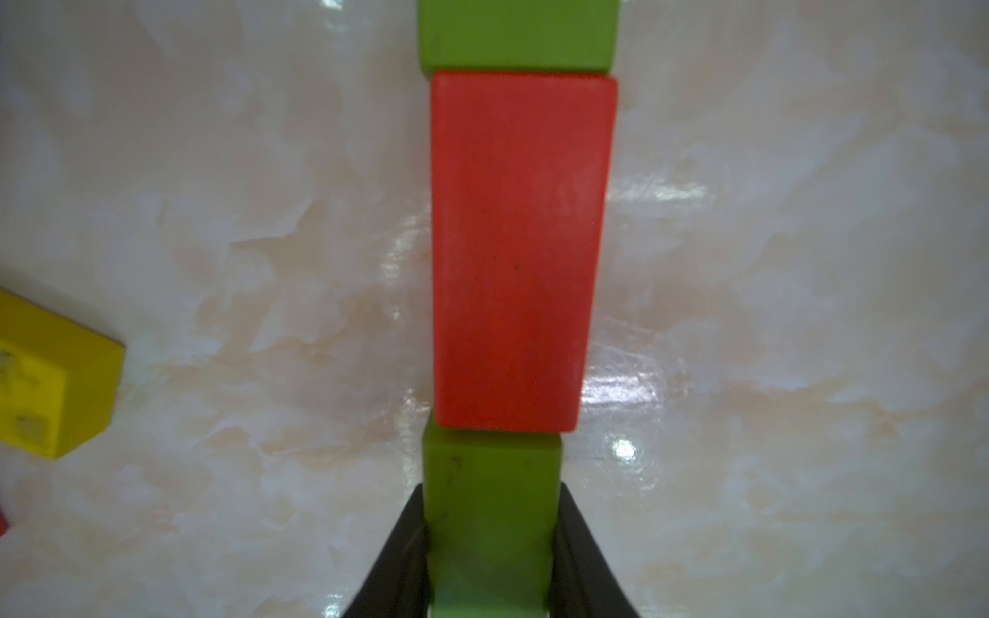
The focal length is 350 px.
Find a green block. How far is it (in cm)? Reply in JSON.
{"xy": [492, 514], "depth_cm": 7.4}
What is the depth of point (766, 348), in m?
0.095
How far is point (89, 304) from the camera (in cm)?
9.6
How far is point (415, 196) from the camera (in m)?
0.086
